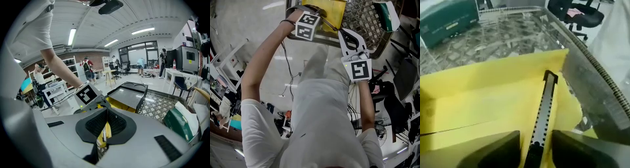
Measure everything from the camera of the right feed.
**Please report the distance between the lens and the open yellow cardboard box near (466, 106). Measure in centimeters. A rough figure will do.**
About 13 centimeters.

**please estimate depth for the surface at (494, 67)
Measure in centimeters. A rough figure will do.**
Approximately 12 centimeters.

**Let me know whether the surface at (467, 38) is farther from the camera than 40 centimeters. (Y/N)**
N

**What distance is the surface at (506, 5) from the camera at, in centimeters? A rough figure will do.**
I'd estimate 76 centimeters.

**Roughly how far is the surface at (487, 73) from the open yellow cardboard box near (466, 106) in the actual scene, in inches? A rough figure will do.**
Roughly 2 inches in a straight line.

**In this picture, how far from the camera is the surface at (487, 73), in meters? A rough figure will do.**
Approximately 0.13 meters.

